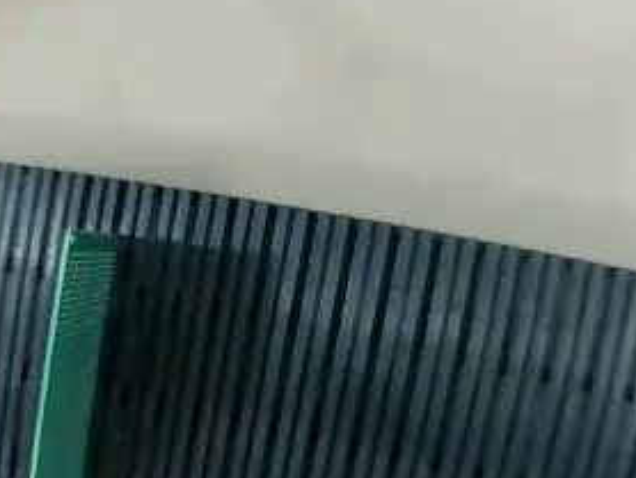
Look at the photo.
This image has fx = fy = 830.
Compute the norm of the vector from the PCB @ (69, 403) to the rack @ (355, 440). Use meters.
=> 0.109 meters.
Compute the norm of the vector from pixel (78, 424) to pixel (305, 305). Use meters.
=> 0.102 meters.
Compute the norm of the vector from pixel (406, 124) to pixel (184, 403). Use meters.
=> 0.142 meters.
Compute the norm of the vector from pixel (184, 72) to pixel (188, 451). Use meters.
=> 0.160 meters.
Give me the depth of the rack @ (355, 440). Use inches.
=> 12.1 inches.
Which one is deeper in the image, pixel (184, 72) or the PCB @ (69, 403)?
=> Pixel (184, 72).
